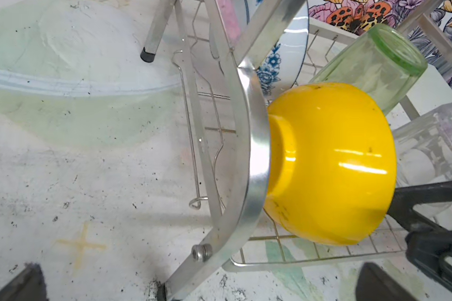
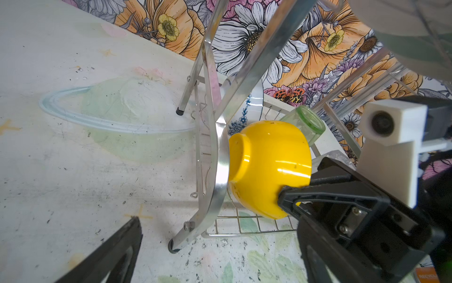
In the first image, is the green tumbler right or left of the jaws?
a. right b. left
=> a
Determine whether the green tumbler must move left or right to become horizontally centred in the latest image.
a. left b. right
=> a
